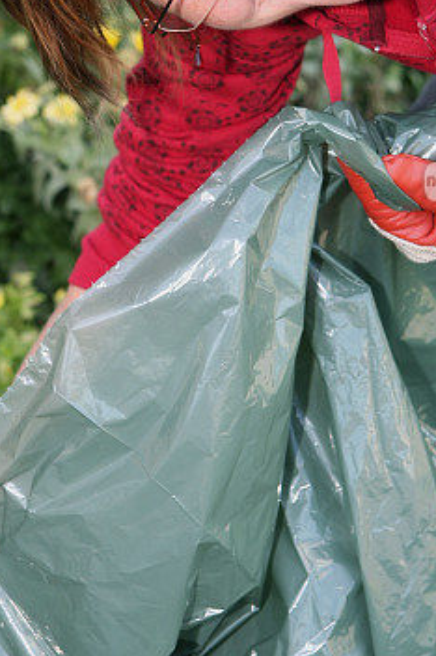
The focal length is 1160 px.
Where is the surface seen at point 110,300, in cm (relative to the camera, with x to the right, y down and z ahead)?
(-12, -3, 134)

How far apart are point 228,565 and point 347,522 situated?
16 cm

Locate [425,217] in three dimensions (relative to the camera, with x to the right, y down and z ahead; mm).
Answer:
(243, -130, 1359)

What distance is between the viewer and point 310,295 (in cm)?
142

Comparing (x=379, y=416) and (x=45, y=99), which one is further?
(x=45, y=99)

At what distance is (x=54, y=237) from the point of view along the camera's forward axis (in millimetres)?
2395

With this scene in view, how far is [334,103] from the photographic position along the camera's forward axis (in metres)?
1.41

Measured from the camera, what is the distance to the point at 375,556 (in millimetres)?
1437

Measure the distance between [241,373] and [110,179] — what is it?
1.40 ft

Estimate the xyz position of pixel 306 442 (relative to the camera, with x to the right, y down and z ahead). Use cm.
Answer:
(11, 14, 148)

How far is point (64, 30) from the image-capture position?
1274mm

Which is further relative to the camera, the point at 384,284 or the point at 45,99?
the point at 45,99

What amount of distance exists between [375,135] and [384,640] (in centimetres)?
61

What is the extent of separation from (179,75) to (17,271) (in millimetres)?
1025

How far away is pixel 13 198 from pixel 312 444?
1.15 meters

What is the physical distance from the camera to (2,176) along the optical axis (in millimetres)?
2433

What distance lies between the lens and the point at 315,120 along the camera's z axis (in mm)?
1322

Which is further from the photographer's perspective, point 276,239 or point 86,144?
point 86,144

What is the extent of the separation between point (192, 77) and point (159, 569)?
0.59 m

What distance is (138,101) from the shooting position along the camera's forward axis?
152 cm

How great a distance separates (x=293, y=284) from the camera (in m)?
1.33
